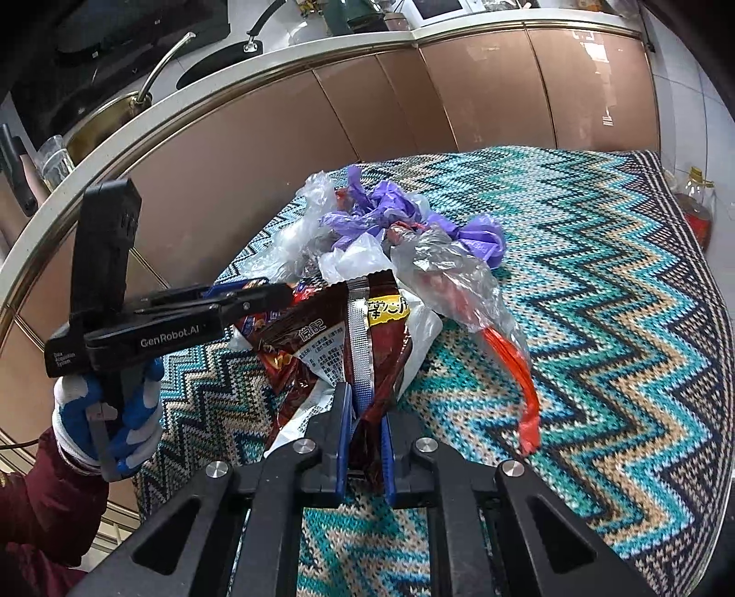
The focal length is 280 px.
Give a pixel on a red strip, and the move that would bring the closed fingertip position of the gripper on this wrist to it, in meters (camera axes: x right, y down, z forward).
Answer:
(510, 358), offset (0.065, -0.019, -0.015)

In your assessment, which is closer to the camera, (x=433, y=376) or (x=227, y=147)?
(x=433, y=376)

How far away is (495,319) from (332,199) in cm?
19.2

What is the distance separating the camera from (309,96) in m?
0.514

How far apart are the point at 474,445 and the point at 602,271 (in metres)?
0.147

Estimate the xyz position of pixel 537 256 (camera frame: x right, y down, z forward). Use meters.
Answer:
(0.128, -0.047, 0.177)

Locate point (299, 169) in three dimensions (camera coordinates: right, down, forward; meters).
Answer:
(-0.145, -0.339, 0.565)

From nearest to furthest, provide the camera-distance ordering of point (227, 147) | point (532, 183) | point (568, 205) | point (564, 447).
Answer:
1. point (564, 447)
2. point (568, 205)
3. point (532, 183)
4. point (227, 147)

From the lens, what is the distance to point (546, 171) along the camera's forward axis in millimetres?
237

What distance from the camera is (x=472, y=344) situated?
15.8 centimetres

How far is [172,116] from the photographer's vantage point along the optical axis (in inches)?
12.80

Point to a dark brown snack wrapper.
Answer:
(340, 340)

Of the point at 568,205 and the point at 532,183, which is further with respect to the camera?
the point at 532,183

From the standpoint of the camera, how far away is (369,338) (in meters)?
0.110

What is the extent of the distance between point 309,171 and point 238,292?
53.6 centimetres

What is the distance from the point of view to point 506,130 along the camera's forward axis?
824mm

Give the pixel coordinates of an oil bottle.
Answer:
(696,207)

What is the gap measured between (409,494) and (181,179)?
56.2cm

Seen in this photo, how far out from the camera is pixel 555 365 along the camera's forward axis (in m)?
0.125

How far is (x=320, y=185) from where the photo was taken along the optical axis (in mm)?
249
